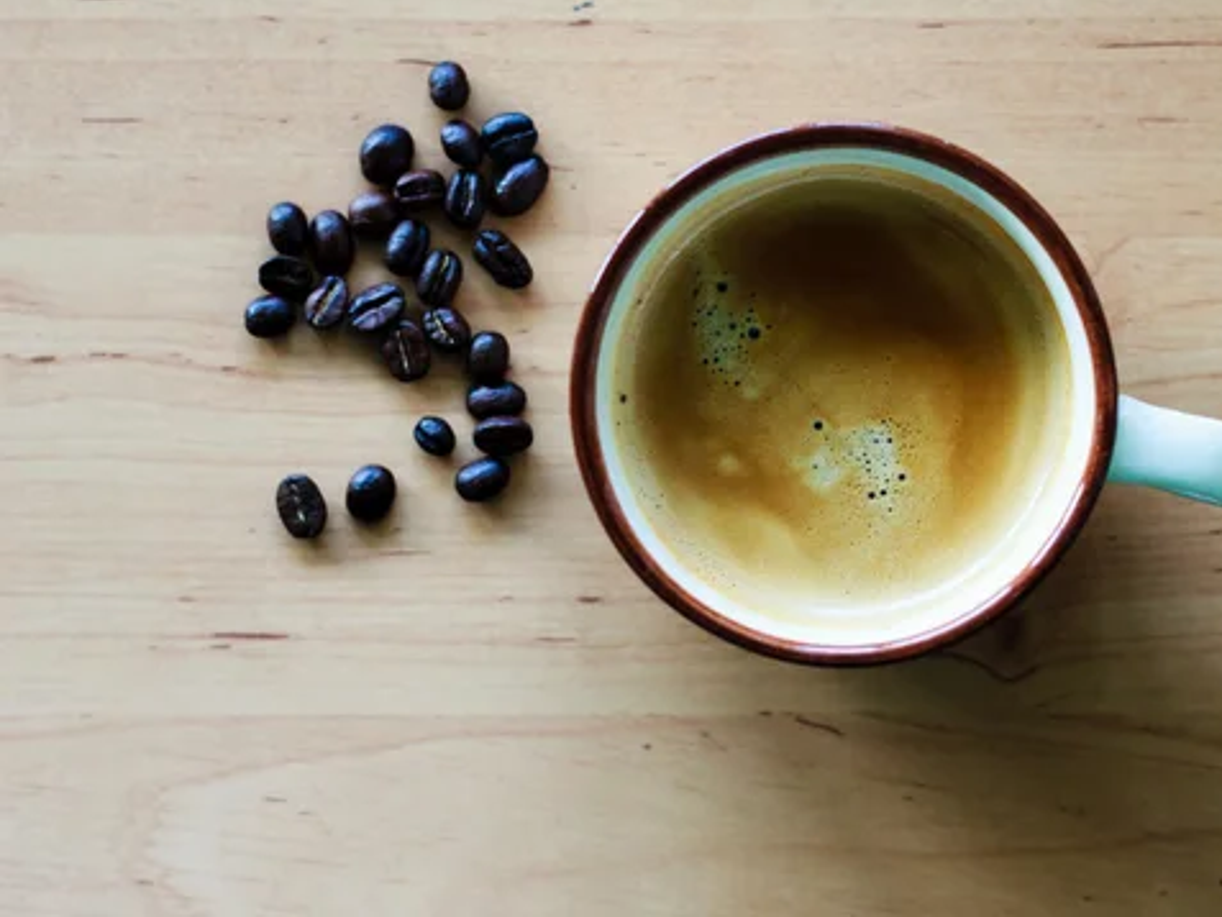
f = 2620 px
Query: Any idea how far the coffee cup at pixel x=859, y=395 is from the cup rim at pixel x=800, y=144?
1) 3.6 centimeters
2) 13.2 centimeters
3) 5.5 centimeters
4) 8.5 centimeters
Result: 3)
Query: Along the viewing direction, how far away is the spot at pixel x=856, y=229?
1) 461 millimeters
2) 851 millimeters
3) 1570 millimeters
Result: 1)
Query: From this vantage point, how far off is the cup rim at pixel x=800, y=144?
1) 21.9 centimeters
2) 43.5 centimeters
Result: 2)
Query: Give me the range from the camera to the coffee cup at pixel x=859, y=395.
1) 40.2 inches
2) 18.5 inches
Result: 2)
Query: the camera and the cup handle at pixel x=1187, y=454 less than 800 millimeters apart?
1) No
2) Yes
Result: 2)
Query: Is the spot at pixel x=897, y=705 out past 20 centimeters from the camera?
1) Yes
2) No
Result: 1)
